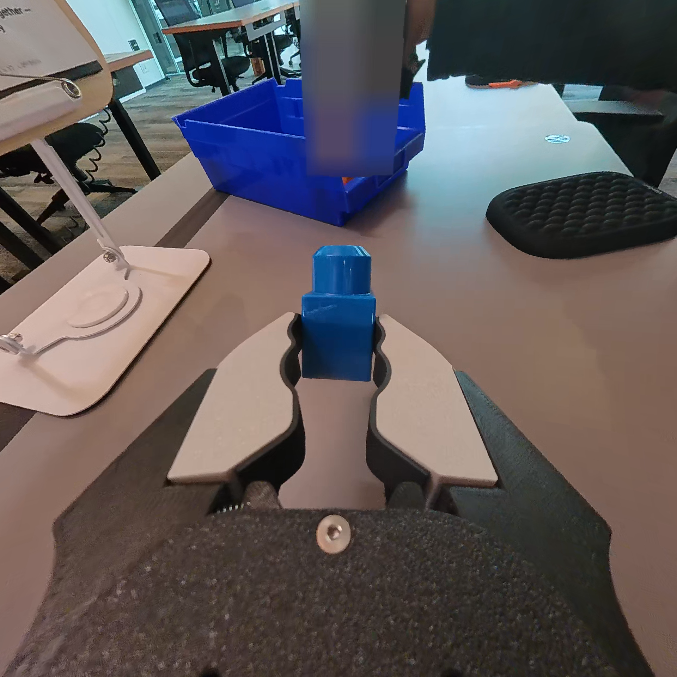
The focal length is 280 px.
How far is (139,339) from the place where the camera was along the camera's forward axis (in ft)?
0.913

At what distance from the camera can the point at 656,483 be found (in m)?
0.168

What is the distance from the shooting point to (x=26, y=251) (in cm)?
143.7

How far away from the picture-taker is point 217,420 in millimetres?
74

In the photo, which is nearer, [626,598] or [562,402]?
[626,598]

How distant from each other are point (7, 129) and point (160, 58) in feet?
22.832

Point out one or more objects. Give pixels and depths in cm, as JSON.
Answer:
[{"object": "table", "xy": [513, 348], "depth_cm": 23.4}, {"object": "blue block", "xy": [338, 322], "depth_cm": 12.2}]

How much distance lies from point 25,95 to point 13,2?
7.7 centimetres

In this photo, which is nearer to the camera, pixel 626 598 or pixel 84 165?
pixel 626 598

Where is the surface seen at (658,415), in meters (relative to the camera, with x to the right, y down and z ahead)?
(0.215, 0.052, 0.191)

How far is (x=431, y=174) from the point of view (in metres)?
0.435

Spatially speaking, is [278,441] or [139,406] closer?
[278,441]

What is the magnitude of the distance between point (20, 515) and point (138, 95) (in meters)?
6.441

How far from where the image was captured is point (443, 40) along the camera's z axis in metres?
0.315

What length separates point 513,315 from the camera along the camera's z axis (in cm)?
25.5

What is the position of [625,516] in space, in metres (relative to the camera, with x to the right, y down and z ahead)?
(0.162, 0.100, 0.160)

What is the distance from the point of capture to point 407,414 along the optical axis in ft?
0.254

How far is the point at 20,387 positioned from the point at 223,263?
21.9cm
